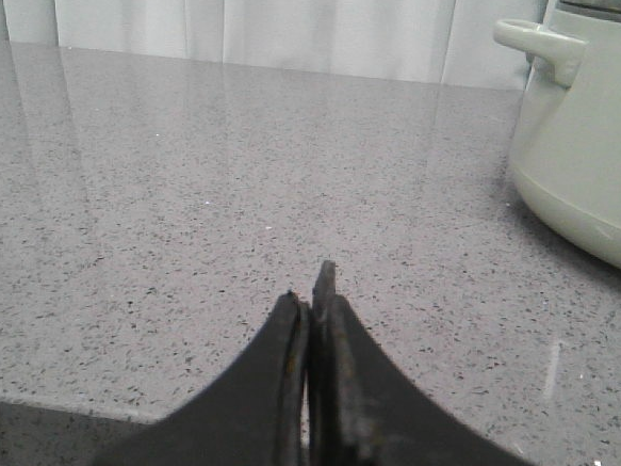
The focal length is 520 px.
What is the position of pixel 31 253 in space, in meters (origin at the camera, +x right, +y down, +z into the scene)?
(-0.150, 0.011, 0.286)

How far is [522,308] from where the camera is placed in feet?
0.862

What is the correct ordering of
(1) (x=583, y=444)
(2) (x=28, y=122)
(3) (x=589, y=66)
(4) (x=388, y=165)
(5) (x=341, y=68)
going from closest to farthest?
(1) (x=583, y=444), (3) (x=589, y=66), (4) (x=388, y=165), (2) (x=28, y=122), (5) (x=341, y=68)

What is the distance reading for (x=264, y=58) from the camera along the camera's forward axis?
0.764 meters

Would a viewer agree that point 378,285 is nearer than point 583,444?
No

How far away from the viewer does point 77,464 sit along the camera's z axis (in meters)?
0.201

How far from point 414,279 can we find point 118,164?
248 mm

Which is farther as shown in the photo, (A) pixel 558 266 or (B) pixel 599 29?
(A) pixel 558 266

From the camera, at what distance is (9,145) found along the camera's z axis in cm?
42.6

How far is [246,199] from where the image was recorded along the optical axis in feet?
1.181

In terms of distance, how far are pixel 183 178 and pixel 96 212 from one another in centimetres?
7.3

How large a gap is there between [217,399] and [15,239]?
271mm

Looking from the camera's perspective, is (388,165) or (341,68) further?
(341,68)

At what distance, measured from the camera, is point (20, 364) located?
21.3 cm

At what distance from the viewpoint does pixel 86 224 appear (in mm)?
316

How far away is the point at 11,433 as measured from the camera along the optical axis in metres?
0.200

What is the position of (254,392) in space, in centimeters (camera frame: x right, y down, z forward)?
(-0.8, 2.3, 7.7)

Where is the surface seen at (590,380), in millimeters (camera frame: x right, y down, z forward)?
(117, 61, 221)

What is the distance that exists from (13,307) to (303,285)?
0.135 m

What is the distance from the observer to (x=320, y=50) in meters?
0.746

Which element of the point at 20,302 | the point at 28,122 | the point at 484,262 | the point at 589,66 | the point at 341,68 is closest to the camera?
the point at 20,302

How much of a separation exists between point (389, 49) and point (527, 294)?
541mm

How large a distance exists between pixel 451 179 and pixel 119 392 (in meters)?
0.298
